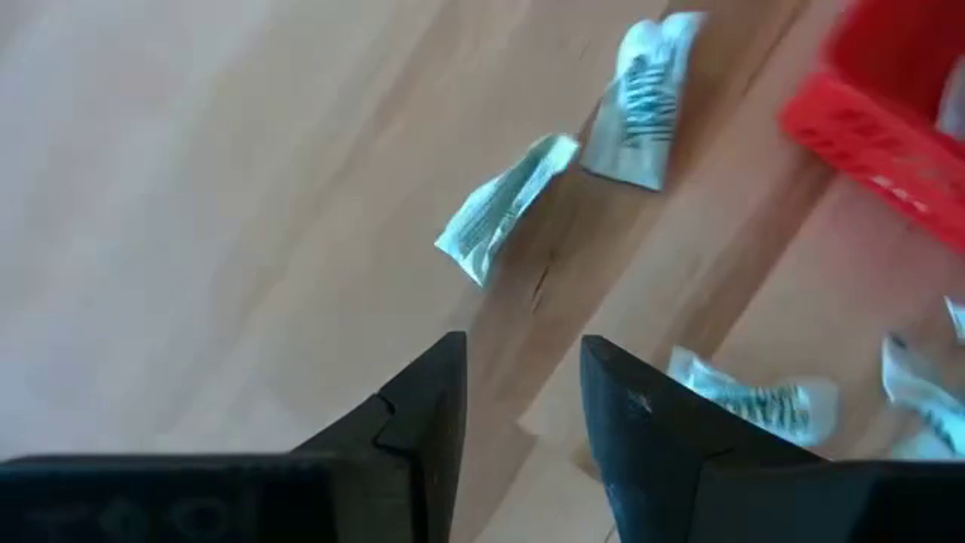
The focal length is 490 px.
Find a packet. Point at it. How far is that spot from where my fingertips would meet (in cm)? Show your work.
Where the fingertips would meet: at (531, 361), depth ≈ 11.0 cm
Packet: at (635, 125), depth ≈ 17.5 cm
Forward = object depth − fingertip depth = 17.5 − 11.0 = 6.5 cm
Right of the fingertips ≈ 4.4 cm
Down from the fingertips ≈ -7.3 cm
Straight-line distance = √(forward² + right² + down²) = √(6.5² + 4.4² + (-7.3)²) = 10.7 cm
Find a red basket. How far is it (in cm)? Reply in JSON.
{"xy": [860, 113], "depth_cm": 14.1}
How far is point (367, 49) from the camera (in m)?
0.187
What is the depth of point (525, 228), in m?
0.182
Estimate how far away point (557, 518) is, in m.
0.177
